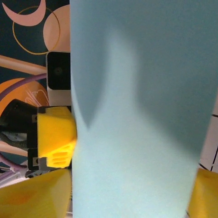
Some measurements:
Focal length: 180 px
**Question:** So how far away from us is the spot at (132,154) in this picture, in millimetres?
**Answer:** Approximately 69 millimetres

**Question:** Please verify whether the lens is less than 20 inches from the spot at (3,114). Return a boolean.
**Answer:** True

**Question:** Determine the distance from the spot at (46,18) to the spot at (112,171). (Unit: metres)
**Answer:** Approximately 0.679 metres

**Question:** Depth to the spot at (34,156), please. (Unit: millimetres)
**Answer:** Approximately 203 millimetres

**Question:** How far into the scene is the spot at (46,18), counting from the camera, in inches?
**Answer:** Approximately 24.7 inches

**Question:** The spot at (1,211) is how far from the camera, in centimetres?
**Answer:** Approximately 6.1 centimetres

